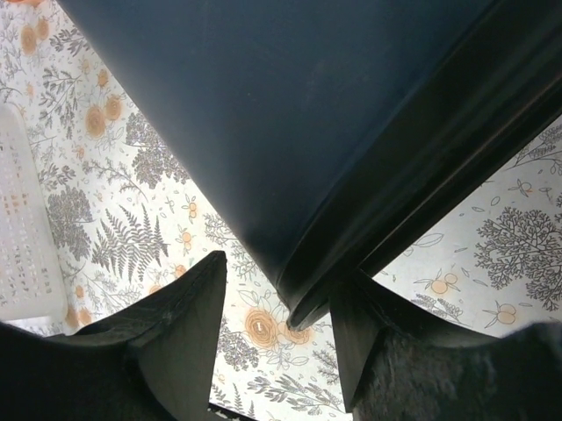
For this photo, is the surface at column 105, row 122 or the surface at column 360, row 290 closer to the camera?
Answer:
The surface at column 360, row 290.
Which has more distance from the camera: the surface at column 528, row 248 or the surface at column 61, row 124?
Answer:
The surface at column 61, row 124.
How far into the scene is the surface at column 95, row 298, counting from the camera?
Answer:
Roughly 53.0 cm.
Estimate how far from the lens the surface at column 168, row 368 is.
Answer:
Roughly 7.2 cm.
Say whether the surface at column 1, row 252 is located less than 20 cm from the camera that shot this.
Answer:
No.
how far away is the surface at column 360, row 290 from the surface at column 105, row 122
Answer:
Roughly 45.1 cm.
